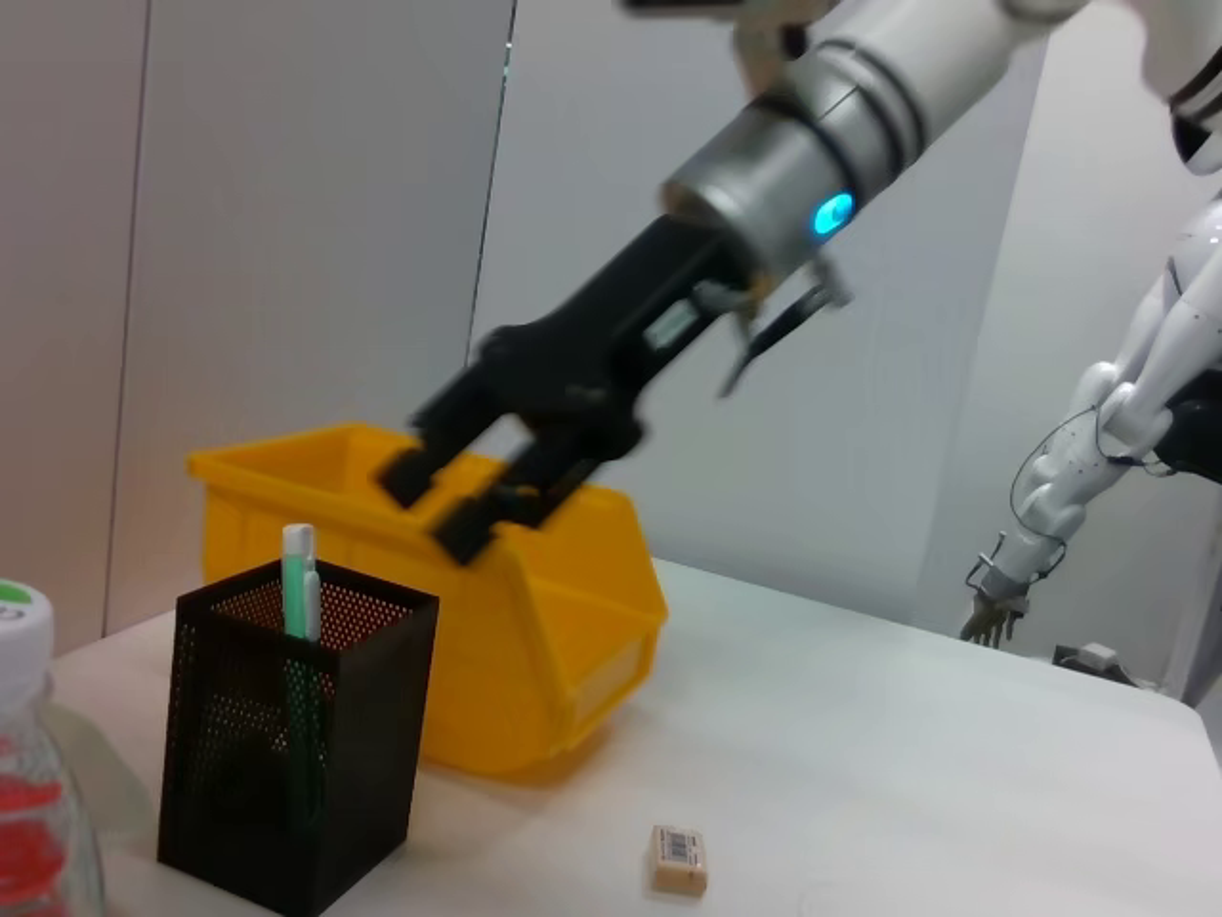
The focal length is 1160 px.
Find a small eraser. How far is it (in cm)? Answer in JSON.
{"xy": [676, 849], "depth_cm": 49.7}
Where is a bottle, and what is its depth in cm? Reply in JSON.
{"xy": [48, 849], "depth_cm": 24.7}
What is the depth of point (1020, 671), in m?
0.817
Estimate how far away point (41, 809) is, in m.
0.247
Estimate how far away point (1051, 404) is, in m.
2.504
